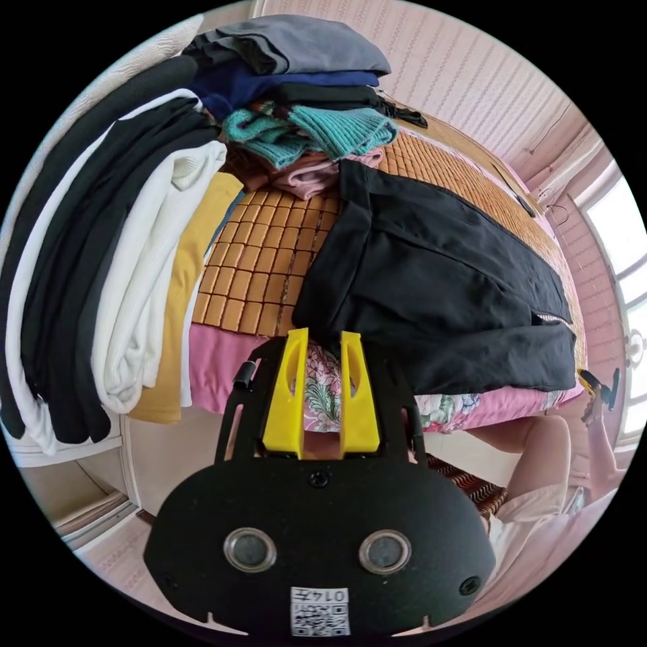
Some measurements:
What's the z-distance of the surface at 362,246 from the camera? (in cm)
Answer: About 24.3 centimetres.
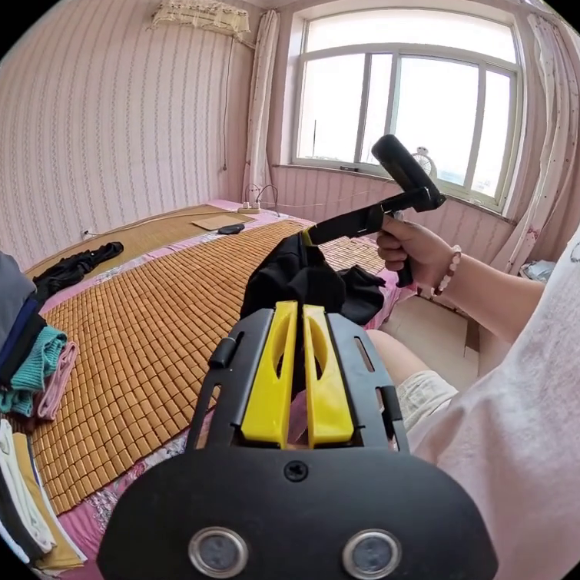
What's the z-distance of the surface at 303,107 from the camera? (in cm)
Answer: About 200.0 centimetres.
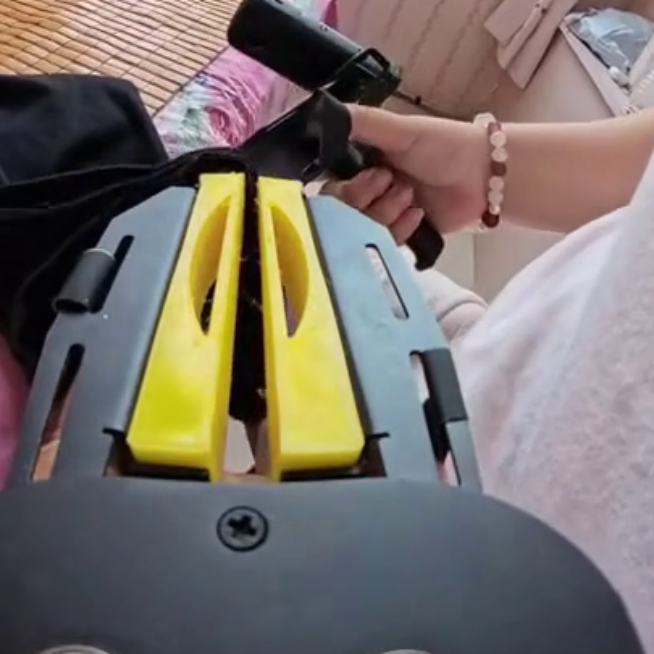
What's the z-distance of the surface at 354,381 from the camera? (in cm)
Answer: About 8.1 centimetres.
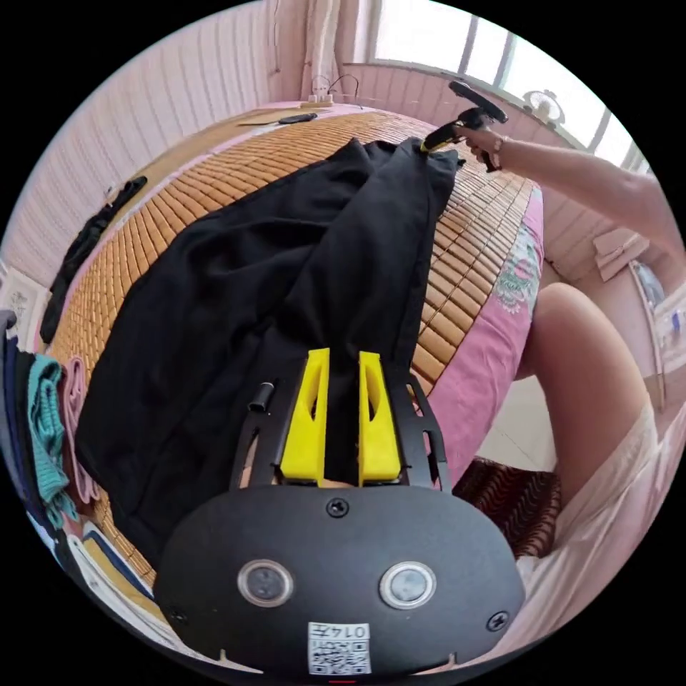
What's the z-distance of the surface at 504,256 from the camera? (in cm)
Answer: About 26.2 centimetres.
